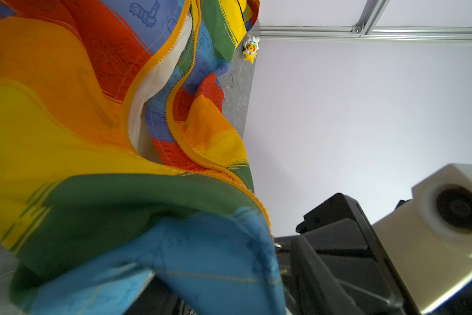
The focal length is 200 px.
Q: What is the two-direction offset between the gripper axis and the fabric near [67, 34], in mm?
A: Left by 106 mm, up by 85 mm.
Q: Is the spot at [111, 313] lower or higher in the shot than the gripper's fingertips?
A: Lower.
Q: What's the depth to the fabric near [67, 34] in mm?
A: Roughly 124 mm.
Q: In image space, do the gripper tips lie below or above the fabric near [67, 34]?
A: Below.
